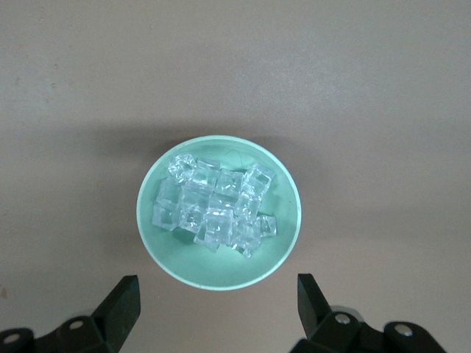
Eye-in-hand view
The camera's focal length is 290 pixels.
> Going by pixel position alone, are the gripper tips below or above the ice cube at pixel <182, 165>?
below
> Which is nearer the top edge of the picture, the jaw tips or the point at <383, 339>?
the jaw tips
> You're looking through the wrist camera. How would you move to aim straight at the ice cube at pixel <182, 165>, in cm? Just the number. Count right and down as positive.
(-3.6, -6.0)
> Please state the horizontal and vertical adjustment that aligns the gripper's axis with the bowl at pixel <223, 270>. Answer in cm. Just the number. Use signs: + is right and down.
(-0.1, 3.9)
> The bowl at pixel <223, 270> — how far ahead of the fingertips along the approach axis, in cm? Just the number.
10.0
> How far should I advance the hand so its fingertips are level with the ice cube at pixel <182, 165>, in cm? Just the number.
8.9
